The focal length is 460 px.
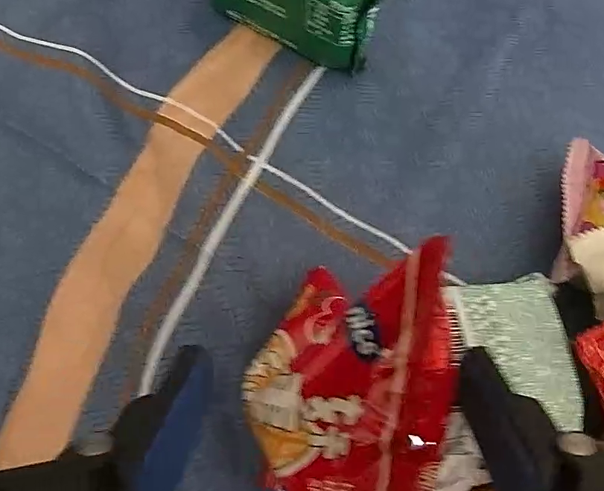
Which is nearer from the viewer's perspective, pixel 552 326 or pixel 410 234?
pixel 552 326

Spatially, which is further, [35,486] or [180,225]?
[180,225]

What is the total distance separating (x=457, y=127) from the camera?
0.582 ft

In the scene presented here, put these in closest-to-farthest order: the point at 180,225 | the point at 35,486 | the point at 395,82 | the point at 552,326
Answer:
the point at 35,486 → the point at 552,326 → the point at 180,225 → the point at 395,82

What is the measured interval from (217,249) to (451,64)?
130 millimetres

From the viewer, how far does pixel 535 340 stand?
0.427 ft

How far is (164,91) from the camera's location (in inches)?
6.70

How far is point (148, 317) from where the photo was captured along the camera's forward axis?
14.6cm

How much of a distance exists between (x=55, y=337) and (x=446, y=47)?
20.1cm

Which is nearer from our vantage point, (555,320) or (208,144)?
(555,320)

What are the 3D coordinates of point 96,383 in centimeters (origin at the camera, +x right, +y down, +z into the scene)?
(-6.9, 4.6, 13.8)

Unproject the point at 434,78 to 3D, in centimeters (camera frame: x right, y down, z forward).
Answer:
(5.7, -7.2, 18.3)

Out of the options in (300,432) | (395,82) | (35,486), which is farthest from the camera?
(395,82)

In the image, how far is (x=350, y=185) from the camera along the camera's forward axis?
166 mm

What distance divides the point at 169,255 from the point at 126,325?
28 mm

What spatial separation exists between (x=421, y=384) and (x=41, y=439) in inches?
5.13

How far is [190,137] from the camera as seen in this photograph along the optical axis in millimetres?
165

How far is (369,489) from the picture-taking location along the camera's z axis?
0.084 metres

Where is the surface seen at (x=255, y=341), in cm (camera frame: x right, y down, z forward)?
(-1.5, 3.1, 14.7)

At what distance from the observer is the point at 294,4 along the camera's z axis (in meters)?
0.155

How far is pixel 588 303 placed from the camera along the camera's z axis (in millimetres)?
136

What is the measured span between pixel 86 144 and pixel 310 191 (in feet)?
0.292

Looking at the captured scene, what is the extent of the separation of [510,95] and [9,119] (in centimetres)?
22.1
